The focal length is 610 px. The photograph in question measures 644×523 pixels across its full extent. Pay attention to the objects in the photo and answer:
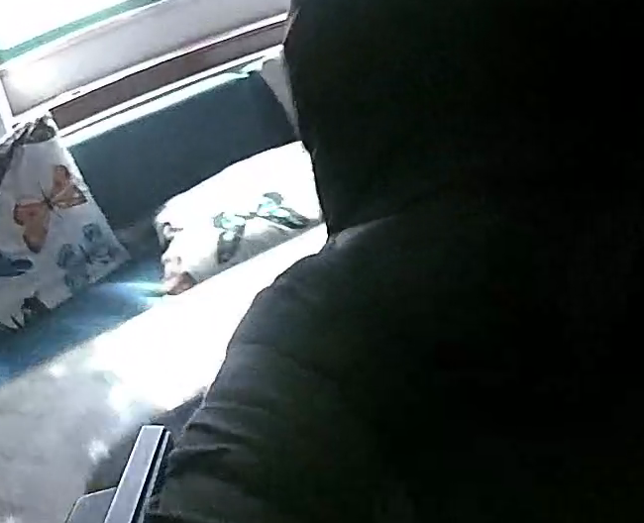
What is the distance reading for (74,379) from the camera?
0.542m

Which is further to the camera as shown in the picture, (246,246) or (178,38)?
(178,38)

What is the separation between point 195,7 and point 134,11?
25.2 cm

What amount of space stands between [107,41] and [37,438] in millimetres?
2068

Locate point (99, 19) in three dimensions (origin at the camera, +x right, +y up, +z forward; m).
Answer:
(-0.886, 0.997, 2.217)

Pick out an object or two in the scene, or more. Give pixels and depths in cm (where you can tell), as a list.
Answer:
- large black puffer jacket [561,239]
- pale speckled table [26,437]: 47.1 cm

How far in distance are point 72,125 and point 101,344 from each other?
1.458 meters

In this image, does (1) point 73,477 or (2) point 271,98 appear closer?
(1) point 73,477

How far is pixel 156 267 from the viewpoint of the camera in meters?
1.519

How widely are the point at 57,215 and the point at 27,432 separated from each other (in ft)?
3.827

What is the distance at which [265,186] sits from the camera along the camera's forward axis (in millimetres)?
1483

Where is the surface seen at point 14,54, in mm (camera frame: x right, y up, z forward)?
(-1212, 841, 2107)

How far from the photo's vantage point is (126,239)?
165.8cm

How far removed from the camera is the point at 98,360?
1.852 feet

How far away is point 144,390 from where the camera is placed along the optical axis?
1.636 ft

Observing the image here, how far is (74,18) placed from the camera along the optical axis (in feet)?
7.189

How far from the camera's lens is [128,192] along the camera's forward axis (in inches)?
65.44

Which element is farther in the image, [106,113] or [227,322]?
[106,113]
